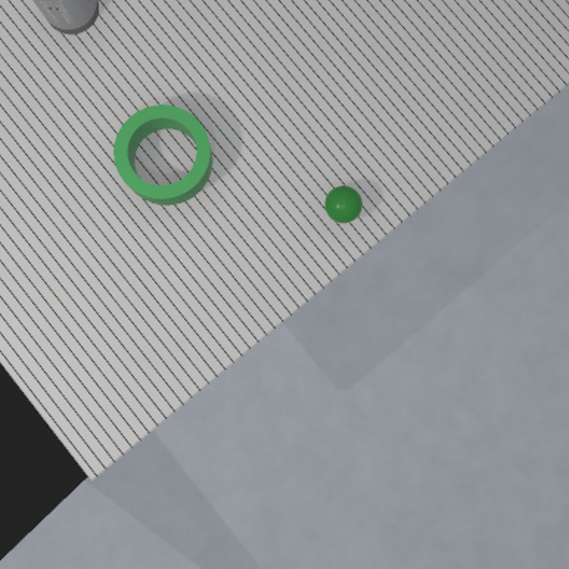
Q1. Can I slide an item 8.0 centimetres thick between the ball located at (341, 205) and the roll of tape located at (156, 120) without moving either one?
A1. Yes

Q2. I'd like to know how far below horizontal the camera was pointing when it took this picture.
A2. 87 degrees

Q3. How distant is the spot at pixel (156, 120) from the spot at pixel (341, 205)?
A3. 22.7 centimetres

